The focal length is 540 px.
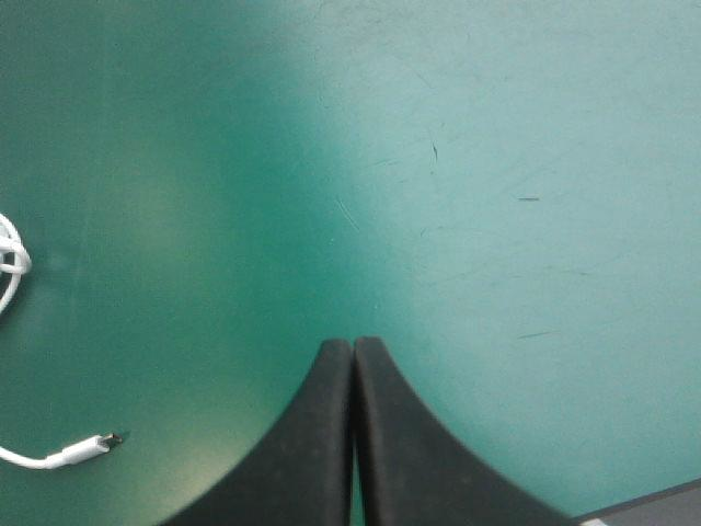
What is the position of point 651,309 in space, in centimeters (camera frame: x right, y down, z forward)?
(12.6, 3.1, 22.7)

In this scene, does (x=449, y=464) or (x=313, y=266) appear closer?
(x=449, y=464)

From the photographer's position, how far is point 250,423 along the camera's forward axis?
9.47 inches

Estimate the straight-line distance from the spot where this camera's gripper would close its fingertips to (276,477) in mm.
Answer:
53

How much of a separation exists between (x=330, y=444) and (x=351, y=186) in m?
0.201

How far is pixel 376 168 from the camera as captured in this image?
27.1cm

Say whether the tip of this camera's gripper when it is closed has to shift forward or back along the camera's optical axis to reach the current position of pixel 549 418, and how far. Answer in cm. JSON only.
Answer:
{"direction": "forward", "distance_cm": 10.0}

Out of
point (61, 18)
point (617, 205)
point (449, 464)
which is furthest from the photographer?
point (61, 18)

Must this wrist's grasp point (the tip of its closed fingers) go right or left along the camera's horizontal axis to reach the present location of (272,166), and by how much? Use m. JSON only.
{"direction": "left", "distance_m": 0.040}

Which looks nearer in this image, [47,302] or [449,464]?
[449,464]

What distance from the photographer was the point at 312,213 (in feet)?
0.882

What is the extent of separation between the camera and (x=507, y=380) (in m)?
0.227

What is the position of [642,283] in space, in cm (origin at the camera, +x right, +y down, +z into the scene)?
(12.5, 2.0, 23.1)

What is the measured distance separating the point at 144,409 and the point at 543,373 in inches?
7.01

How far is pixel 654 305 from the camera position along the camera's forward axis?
227 mm

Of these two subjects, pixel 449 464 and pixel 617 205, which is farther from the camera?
pixel 617 205

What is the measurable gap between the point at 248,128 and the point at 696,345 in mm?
230

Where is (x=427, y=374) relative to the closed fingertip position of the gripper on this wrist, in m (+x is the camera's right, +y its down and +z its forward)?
(0.033, 0.028, 0.114)

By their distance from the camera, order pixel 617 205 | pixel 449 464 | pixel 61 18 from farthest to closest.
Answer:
pixel 61 18 → pixel 617 205 → pixel 449 464

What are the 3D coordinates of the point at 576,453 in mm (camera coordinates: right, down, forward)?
(90, 85, 214)

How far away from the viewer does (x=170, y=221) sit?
11.09 inches

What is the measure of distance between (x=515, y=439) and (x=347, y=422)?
15.3 centimetres

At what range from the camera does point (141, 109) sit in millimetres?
310

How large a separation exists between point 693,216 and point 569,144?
61mm

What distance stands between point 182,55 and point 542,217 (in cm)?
22.0

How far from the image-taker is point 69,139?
312mm

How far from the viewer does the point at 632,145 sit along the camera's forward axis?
251 millimetres
